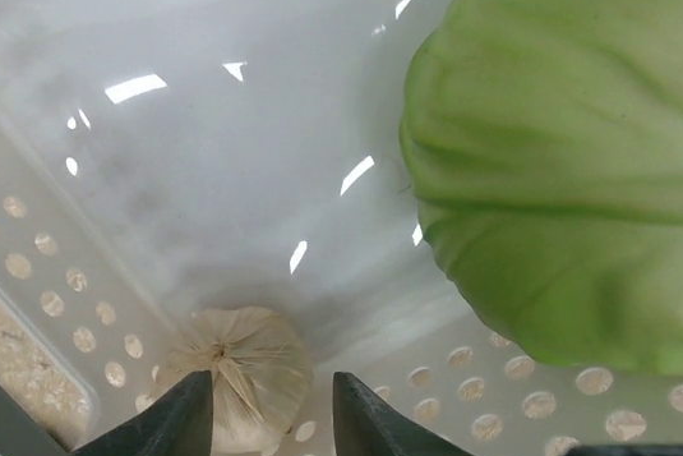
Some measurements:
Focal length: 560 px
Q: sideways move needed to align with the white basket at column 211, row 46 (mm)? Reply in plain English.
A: To line the gripper up with the white basket at column 211, row 46, it needs to move 17 mm to the left.
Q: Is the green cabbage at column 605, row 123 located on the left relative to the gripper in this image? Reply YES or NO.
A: NO
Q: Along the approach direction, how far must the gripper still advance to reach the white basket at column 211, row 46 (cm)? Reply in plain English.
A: Ignoring sideways offset, the white basket at column 211, row 46 is ahead of the fingertips along the gripper's pointing direction by 8.1 cm.
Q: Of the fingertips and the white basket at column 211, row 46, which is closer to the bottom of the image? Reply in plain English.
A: The fingertips are closer to the bottom edge than the white basket at column 211, row 46.
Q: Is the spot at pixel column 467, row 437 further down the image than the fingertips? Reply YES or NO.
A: YES.
